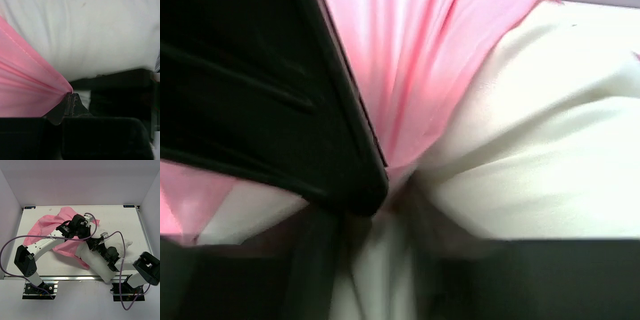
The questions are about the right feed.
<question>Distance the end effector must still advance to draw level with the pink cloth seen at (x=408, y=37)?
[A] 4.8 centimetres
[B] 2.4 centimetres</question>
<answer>A</answer>
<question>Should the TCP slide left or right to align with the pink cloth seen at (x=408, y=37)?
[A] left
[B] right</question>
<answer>B</answer>
